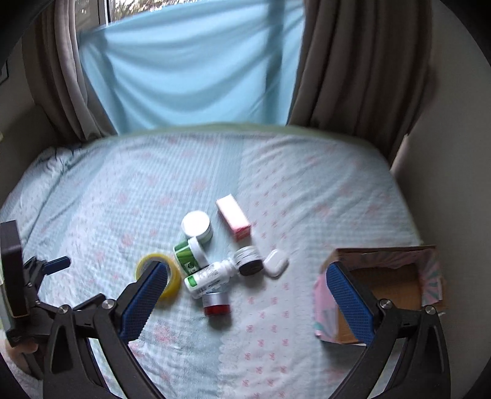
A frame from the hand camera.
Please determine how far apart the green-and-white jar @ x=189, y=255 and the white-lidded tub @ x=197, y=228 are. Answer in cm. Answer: 7.6 cm or so.
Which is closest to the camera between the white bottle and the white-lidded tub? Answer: The white bottle is the nearer one.
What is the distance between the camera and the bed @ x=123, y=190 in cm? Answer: It's about 52.7 cm away.
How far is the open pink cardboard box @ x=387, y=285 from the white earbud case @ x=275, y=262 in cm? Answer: I'd say 28.6 cm.
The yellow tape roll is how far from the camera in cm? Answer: It's 36.0 cm away.
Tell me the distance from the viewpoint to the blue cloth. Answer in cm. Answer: Depth: 67.5 cm.
